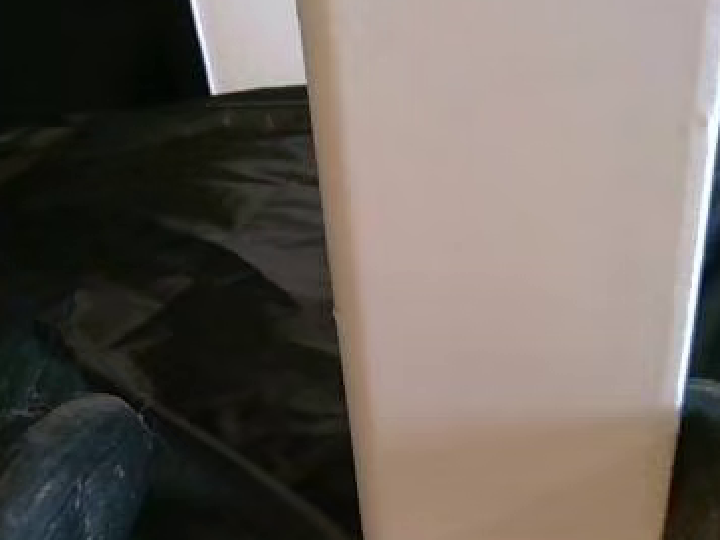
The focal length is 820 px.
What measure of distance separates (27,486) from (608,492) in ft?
0.189

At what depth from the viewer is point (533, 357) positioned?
8.0cm

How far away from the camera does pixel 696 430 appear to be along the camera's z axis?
0.276 feet

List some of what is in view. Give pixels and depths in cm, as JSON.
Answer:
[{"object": "leg", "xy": [521, 273], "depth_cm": 7.7}]

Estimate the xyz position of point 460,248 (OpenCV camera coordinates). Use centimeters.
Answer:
(0.9, -0.2, 7.7)

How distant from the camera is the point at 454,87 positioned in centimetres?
7.2

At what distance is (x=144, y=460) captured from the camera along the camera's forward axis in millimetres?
96

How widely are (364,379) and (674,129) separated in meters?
0.037

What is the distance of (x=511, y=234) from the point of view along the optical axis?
7.6 centimetres

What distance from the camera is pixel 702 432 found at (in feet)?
0.274

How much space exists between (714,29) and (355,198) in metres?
0.033

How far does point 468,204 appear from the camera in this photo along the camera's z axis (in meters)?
0.075

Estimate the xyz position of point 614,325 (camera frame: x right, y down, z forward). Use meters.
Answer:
(0.024, 0.005, 0.078)

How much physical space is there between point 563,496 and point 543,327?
0.020 metres

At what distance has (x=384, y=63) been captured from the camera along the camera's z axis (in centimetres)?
7.2
